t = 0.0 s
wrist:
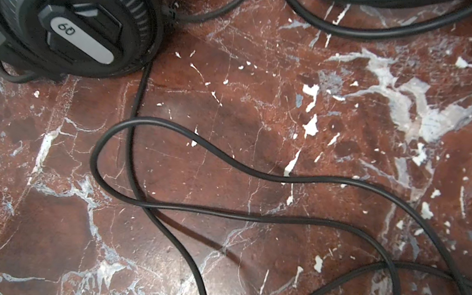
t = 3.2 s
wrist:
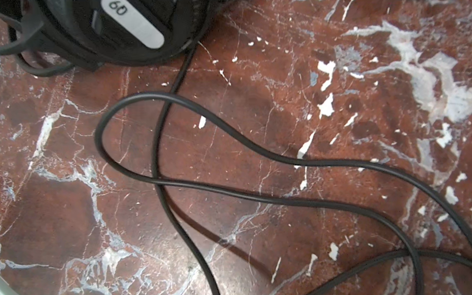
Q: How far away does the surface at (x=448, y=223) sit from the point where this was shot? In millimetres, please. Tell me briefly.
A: Roughly 137 mm.
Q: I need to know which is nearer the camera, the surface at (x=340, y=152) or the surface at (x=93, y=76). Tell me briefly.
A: The surface at (x=340, y=152).
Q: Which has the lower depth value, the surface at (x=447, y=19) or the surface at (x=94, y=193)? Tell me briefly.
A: The surface at (x=447, y=19), I think.
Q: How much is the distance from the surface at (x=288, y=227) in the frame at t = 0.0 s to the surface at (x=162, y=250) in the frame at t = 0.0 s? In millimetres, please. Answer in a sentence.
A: It's about 91 mm.
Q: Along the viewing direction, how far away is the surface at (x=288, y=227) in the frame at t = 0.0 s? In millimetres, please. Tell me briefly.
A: About 171 mm from the camera.
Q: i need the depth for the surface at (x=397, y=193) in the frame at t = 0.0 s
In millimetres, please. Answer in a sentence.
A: The camera is 157 mm from the surface at (x=397, y=193) in the frame at t = 0.0 s.
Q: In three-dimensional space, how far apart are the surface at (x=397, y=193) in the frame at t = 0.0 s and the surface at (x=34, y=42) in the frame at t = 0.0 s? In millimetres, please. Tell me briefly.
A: Roughly 236 mm in a straight line.
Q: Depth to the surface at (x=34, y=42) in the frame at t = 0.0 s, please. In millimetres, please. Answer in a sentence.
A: The depth is 183 mm.
